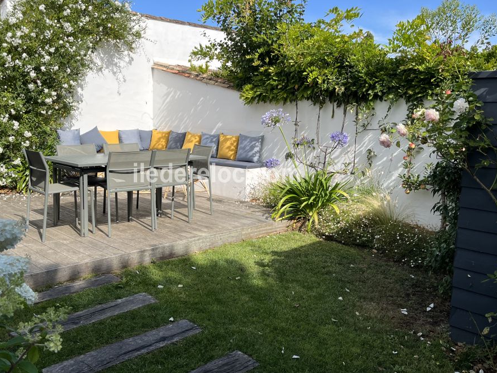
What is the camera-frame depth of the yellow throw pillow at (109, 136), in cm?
867.2
